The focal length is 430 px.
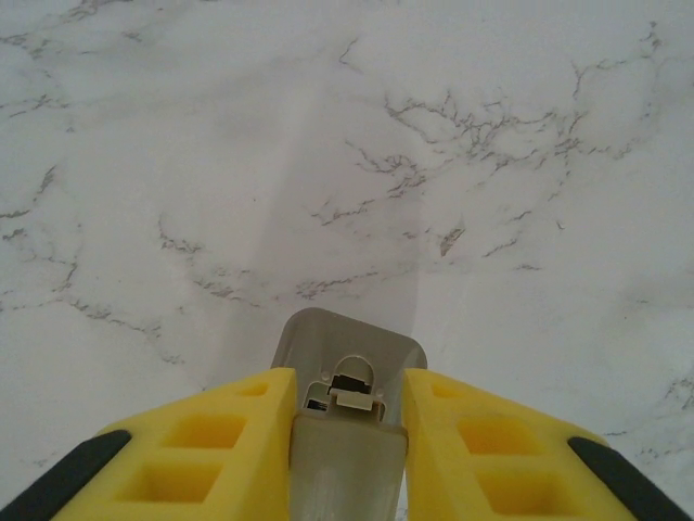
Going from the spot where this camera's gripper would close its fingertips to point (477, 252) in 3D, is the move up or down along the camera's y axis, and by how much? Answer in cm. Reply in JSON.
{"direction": "up", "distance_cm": 3.2}

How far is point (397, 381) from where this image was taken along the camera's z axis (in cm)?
13.1

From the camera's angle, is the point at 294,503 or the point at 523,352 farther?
the point at 523,352

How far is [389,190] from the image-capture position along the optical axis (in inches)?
6.57

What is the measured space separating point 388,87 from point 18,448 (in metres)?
0.18

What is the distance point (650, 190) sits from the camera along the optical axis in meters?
0.18

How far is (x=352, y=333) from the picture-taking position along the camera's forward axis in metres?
0.14

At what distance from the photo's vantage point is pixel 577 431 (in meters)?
0.07

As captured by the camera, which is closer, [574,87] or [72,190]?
[72,190]

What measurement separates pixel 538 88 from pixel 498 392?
0.13 m

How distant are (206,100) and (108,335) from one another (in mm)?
93

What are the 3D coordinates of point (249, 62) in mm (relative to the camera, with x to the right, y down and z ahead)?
(-38, -79, 169)

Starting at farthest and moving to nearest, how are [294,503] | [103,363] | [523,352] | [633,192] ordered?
[633,192], [523,352], [103,363], [294,503]

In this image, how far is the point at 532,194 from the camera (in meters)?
0.18

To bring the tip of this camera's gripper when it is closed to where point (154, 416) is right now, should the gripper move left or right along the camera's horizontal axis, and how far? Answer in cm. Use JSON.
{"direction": "left", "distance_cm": 3.2}

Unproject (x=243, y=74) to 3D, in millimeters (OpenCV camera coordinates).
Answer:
(-41, -73, 168)

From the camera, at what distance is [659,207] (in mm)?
184

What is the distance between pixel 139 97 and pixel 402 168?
0.343ft

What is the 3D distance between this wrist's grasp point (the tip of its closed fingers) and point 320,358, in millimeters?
36

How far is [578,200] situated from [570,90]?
5.2 cm

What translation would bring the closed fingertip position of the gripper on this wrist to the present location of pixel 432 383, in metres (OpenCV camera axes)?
(0.016, -0.005, -0.013)

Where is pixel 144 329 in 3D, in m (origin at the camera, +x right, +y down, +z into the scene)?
(-0.068, 0.024, 0.143)

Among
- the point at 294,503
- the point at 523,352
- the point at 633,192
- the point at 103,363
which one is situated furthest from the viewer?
the point at 633,192

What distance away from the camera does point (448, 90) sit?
18.0 cm

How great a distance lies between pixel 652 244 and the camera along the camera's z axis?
0.589 ft

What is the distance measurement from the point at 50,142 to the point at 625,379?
234 mm

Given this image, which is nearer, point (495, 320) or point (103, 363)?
point (103, 363)
